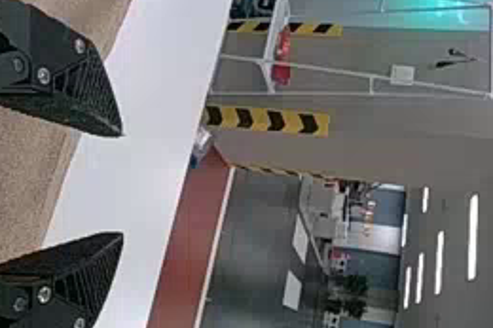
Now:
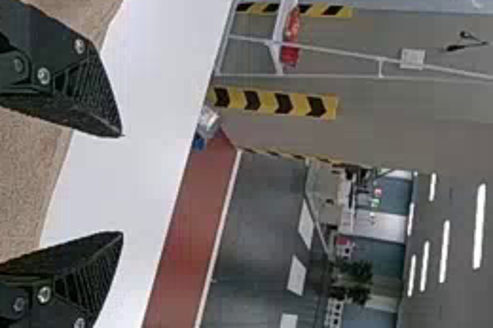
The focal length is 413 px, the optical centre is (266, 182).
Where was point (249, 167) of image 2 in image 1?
[242, 184]
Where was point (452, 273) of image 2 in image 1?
[447, 285]
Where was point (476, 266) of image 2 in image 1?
[471, 277]
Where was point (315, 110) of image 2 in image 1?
[308, 127]
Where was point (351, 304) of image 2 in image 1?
[347, 317]
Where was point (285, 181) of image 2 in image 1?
[278, 196]
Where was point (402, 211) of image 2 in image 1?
[396, 223]
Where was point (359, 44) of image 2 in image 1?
[350, 61]
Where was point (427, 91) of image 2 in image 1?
[418, 107]
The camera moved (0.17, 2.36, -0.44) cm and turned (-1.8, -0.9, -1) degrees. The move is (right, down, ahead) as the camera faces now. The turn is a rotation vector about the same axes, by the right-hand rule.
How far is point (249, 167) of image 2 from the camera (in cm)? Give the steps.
Same point in image 1: (242, 184)
Lens distortion: small
Without the rotation = (242, 184) rotated by (1.8, 0.9, 1) degrees = (249, 171)
Parallax in y = 171 - 167 = 4 px, too small to triangulate
Estimated depth ≈ 370.9 cm
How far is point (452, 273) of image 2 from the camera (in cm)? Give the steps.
Same point in image 1: (447, 285)
Lens distortion: small
Without the rotation = (447, 285) rotated by (1.8, 0.9, 1) degrees = (452, 275)
Parallax in y = 275 - 273 = 2 px, too small to triangulate
Estimated depth ≈ 748.1 cm
